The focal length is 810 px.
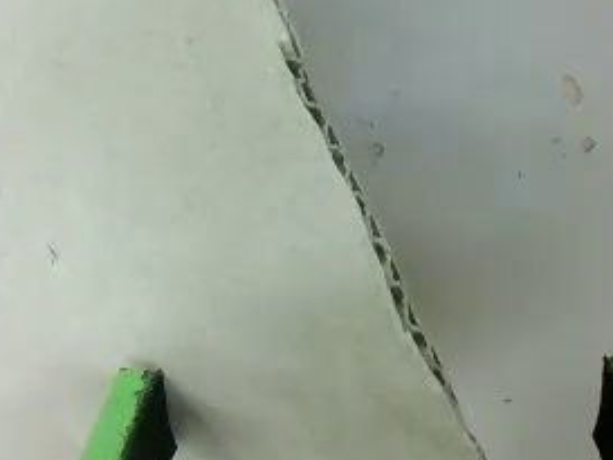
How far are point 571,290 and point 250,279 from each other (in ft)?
0.711

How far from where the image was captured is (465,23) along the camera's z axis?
28.3 cm

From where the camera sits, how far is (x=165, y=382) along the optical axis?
0.145 m

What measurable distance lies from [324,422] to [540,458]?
0.740 ft

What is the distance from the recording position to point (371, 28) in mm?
282

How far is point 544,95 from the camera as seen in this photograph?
0.950ft

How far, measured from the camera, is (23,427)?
0.989 feet

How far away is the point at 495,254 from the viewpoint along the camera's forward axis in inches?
11.83

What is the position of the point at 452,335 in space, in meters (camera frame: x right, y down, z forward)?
(0.055, 0.041, 0.306)

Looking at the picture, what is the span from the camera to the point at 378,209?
0.965 feet

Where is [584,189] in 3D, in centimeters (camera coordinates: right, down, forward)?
(10.6, -1.4, 29.7)

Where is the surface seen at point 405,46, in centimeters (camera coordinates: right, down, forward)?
(3.5, -6.5, 28.3)

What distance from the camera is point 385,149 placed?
0.290 meters

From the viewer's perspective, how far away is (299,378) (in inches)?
4.83

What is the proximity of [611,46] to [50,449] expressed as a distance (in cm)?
26.7
